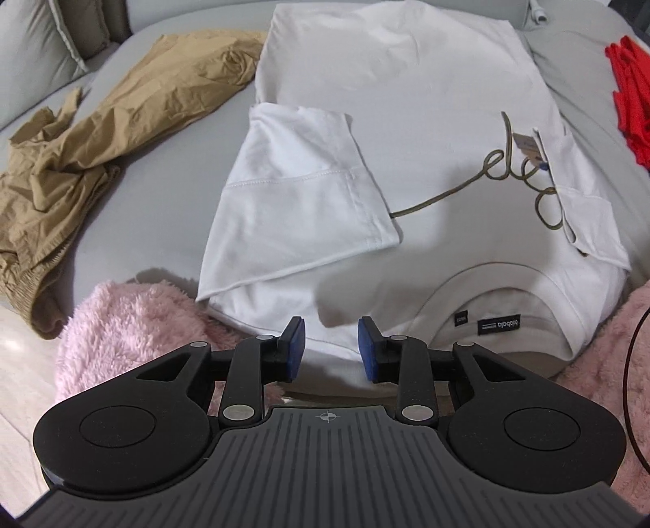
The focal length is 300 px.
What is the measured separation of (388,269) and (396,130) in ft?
0.466

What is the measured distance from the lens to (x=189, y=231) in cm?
23.6

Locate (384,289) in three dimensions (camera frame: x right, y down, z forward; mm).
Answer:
(36, 20, 200)

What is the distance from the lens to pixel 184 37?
0.348 meters

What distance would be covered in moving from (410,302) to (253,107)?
229mm

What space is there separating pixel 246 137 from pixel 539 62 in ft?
1.713

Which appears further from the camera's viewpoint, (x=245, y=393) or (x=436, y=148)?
(x=436, y=148)

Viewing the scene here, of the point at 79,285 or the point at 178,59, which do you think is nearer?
the point at 79,285

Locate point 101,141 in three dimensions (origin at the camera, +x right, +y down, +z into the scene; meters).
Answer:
(-0.242, -0.124, 0.234)

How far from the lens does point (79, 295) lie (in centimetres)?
21.9

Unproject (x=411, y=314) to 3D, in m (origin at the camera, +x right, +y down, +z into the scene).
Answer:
(0.053, 0.036, 0.194)

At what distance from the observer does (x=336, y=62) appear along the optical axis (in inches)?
12.53

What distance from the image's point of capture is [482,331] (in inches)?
7.43

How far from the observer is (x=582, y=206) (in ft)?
0.757

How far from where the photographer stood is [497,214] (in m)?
0.227

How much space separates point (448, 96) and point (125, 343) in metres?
0.382

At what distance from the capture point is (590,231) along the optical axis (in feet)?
0.727

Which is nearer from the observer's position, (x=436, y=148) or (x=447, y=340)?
(x=447, y=340)

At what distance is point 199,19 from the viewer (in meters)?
0.422

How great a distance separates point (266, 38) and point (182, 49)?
131 mm

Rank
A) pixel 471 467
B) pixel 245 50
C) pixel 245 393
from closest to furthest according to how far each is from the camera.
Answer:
pixel 471 467 → pixel 245 393 → pixel 245 50

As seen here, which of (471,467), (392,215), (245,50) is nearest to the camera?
(471,467)

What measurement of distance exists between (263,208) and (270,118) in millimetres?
99
